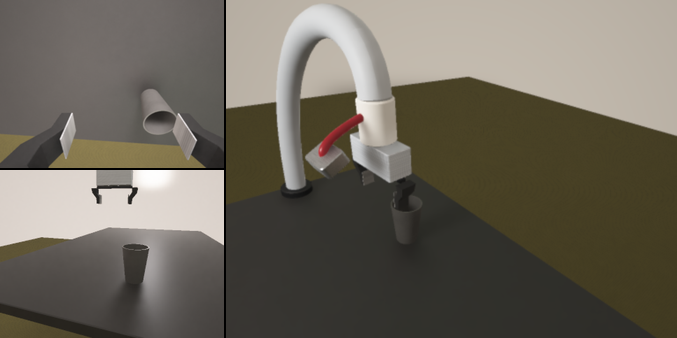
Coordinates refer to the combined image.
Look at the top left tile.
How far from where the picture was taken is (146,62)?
0.330 metres

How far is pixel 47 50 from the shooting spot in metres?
0.321

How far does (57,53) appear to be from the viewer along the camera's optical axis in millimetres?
325

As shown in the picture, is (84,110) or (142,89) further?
(84,110)

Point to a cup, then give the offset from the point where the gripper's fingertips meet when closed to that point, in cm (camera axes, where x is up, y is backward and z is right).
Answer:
(157,118), offset (-5.4, -21.4, 10.9)

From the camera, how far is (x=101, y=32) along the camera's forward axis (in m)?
0.298

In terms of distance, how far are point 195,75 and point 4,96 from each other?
56.1 centimetres

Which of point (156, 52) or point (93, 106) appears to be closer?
point (156, 52)

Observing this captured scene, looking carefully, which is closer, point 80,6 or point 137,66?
point 80,6

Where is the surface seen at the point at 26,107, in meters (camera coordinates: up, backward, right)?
(-0.074, -0.413, -0.275)

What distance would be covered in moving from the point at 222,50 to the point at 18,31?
49.0 centimetres

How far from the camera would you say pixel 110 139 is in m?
0.478

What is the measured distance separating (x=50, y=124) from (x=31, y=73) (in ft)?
0.645

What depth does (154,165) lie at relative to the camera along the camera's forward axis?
81.82 inches

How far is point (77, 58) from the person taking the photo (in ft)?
1.084

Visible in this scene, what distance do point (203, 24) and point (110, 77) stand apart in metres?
0.246

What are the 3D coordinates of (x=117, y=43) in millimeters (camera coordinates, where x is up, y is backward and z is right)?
(96, -310, 14)

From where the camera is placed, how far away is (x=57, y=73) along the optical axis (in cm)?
35.3
